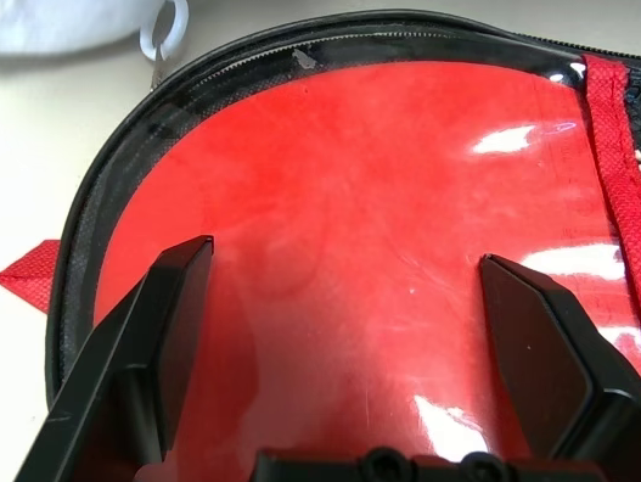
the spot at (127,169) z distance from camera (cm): 15
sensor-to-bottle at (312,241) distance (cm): No bottle visible.
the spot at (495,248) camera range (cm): 13
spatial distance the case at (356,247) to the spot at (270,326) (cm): 3
